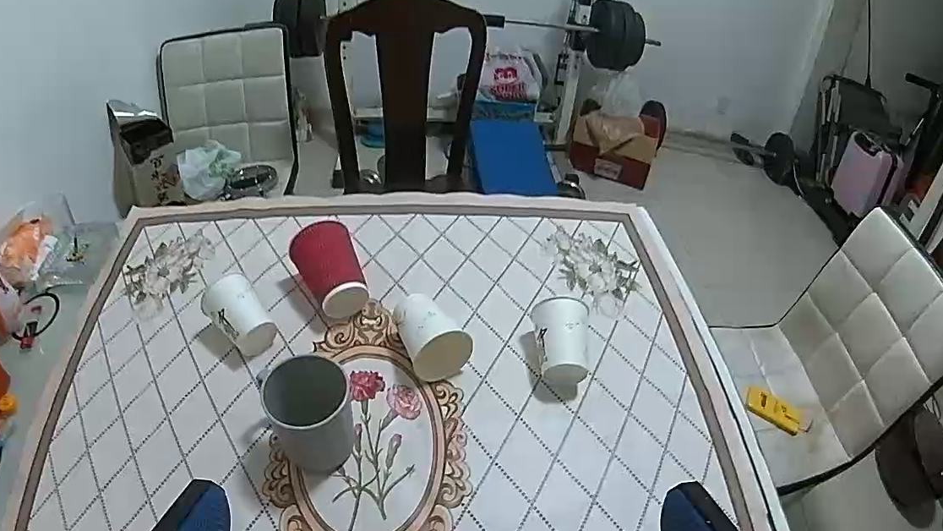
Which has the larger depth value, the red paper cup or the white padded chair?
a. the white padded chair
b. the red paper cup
a
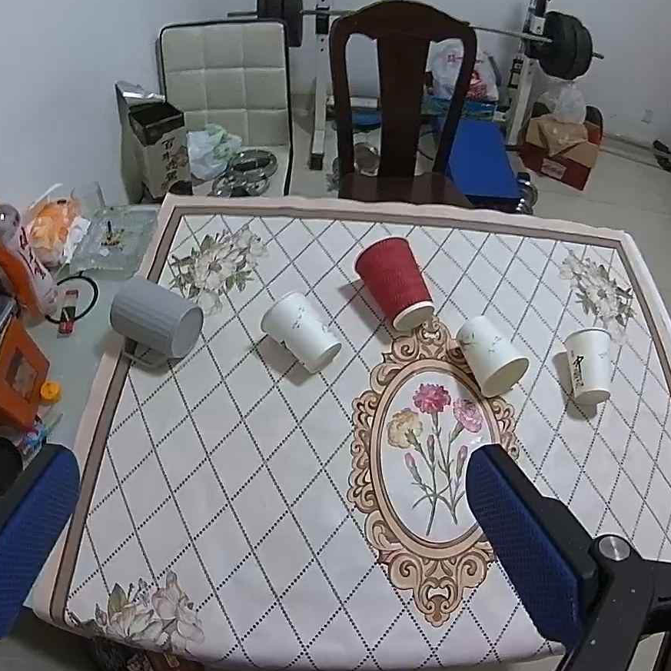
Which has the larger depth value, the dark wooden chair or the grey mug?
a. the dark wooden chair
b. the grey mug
a
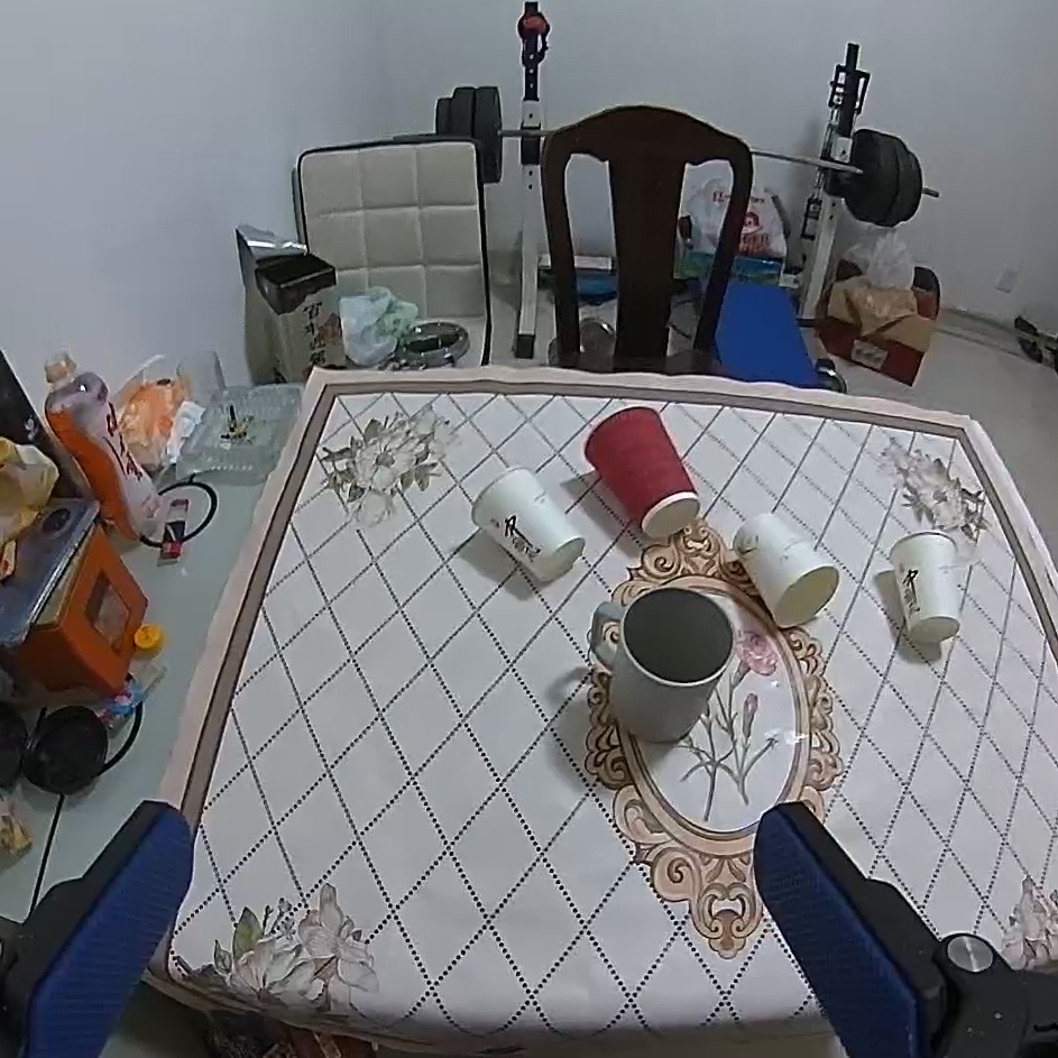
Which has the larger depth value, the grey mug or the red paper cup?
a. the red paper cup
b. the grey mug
a
